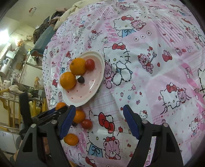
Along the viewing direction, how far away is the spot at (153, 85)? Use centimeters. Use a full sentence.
From the viewpoint of this photo, the spot at (153, 85) is 14.1 centimeters away.
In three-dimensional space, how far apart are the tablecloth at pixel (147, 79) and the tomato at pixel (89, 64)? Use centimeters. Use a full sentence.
The real-world distance between the tablecloth at pixel (147, 79) and the tomato at pixel (89, 64) is approximately 17.3 centimeters.
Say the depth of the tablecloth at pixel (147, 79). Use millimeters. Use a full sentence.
From the lens, the tablecloth at pixel (147, 79) is about 156 millimeters away.
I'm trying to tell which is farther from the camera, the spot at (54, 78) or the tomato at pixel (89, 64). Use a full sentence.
From the camera's viewpoint, the farther of the spot at (54, 78) and the tomato at pixel (89, 64) is the spot at (54, 78).
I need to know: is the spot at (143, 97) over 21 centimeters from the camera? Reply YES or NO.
NO.
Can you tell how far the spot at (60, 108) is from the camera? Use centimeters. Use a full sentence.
The range from the camera to the spot at (60, 108) is 21.4 centimeters.
